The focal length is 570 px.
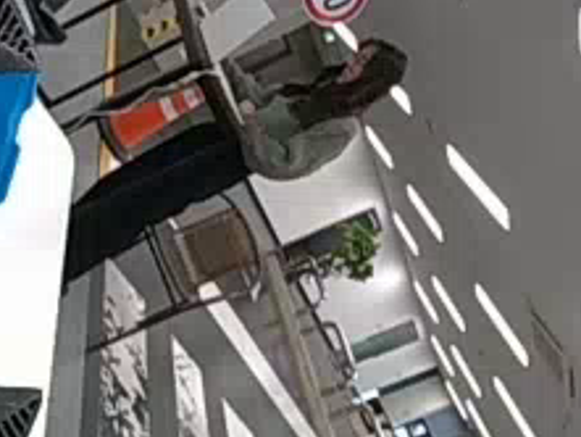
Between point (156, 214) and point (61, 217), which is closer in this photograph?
point (61, 217)

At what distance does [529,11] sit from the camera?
3.446 metres

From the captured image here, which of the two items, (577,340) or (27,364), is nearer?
(27,364)

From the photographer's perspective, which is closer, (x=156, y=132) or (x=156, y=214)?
(x=156, y=214)

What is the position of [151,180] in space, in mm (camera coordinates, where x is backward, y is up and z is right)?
(-2090, 141, -521)

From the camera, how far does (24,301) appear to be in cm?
57.5

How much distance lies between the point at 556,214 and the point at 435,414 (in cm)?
375.7

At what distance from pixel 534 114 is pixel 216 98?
8.944ft

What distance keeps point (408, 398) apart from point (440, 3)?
4689 millimetres

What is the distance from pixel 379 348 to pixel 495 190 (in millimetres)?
3126

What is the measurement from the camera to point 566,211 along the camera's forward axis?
404.8 centimetres

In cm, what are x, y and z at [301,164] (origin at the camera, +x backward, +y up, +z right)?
(-201.5, 18.8, 3.1)

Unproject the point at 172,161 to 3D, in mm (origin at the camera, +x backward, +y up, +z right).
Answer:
(-2106, 210, -445)

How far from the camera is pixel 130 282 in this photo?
3014 mm

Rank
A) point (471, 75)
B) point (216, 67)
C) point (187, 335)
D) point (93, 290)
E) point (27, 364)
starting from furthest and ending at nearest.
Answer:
point (471, 75)
point (187, 335)
point (93, 290)
point (216, 67)
point (27, 364)

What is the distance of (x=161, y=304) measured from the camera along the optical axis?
3324 mm

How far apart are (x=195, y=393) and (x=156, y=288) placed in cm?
65.9

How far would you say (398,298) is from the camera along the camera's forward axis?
7486 millimetres

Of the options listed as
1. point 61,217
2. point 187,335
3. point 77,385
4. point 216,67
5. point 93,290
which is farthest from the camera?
point 187,335

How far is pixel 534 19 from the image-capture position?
3.426 metres

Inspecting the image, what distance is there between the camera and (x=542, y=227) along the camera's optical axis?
443.7cm

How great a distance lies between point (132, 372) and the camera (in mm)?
2565

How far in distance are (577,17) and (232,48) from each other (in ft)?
7.091
